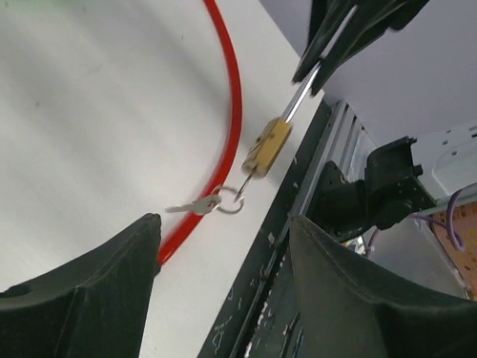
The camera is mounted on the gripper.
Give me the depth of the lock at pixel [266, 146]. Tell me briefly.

174 millimeters.

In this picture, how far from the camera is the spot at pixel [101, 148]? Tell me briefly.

About 317 millimeters.

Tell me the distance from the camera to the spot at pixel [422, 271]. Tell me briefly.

Estimated at 714 millimeters.

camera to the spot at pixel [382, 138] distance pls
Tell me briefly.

Around 783 millimeters.

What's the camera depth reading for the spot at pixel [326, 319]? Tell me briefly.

95 millimeters or so.

